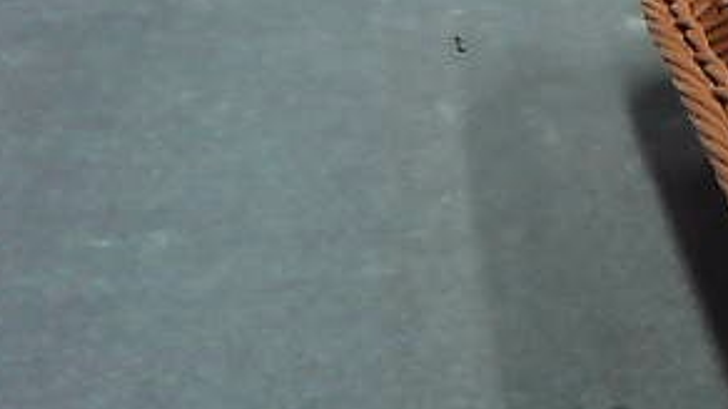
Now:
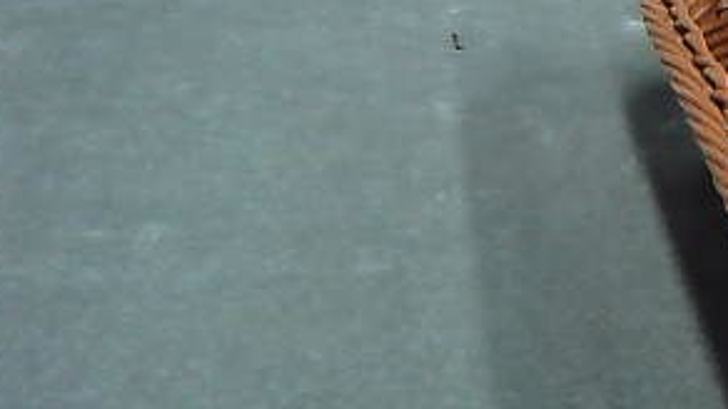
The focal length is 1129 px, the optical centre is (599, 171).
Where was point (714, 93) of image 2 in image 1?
[716, 90]
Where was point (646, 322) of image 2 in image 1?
[653, 320]
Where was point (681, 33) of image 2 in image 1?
[682, 30]
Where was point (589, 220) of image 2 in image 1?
[594, 219]
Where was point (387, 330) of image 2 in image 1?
[394, 333]
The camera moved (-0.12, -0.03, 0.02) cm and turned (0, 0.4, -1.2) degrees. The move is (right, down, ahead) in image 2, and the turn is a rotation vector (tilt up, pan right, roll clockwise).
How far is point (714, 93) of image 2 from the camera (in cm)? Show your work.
Same point in image 1: (716, 90)
Lens distortion: small
Corrected for the turn = (716, 90) rotated by (0, -0.4, 1.2) degrees = (710, 92)
Disparity in x = 710 - 714 = -4 px, too small to triangulate
Estimated depth: about 31.4 cm
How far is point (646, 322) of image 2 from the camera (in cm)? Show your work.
Same point in image 1: (653, 320)
Lens distortion: small
Corrected for the turn = (653, 320) rotated by (0, -0.4, 1.2) degrees = (642, 321)
Disparity in x = 642 - 646 = -4 px, too small to triangulate
Estimated depth: about 33.1 cm
